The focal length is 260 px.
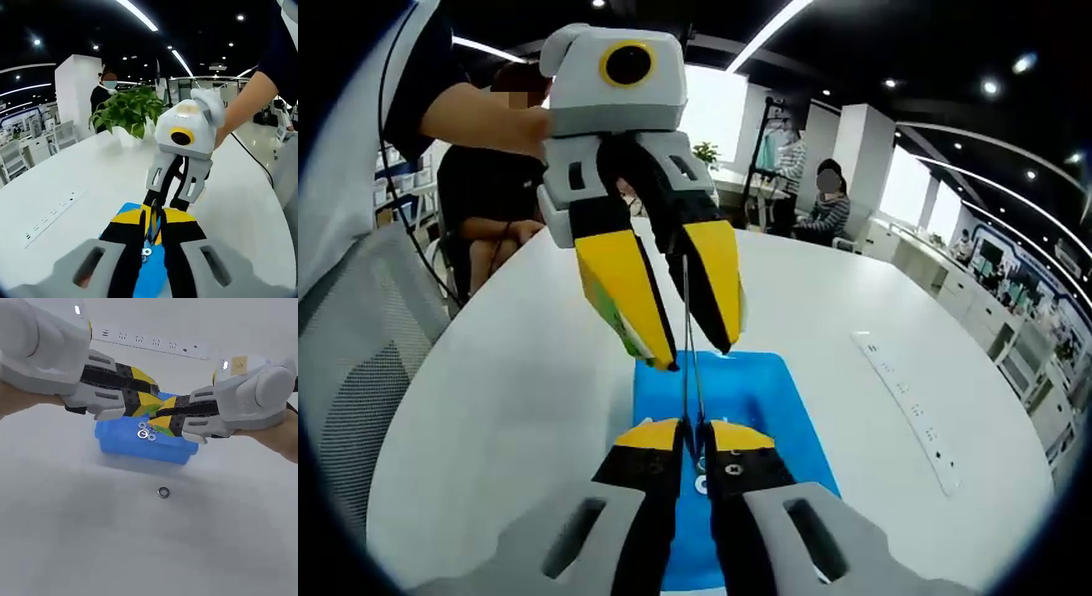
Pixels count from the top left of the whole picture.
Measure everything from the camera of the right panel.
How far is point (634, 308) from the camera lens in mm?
79

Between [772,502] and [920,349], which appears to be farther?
[920,349]

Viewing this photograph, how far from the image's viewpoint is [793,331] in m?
0.337

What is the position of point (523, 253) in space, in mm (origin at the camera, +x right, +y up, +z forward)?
(-319, 94, 404)

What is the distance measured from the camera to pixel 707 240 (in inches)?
3.91

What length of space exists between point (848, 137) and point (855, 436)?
14.513ft

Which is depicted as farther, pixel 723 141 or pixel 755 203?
pixel 723 141

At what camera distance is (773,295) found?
0.413 metres

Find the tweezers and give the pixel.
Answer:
[685, 326]

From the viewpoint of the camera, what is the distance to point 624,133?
118 millimetres

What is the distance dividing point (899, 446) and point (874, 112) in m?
4.441

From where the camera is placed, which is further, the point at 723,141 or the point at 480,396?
the point at 723,141

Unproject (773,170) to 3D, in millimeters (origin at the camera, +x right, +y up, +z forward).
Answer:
(539, 927, 1610)

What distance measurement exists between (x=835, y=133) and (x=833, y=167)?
2936mm

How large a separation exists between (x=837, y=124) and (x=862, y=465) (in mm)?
5057

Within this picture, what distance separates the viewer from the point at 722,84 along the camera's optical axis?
3073 millimetres

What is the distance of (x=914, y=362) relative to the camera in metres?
0.316

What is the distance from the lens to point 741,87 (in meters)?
3.108
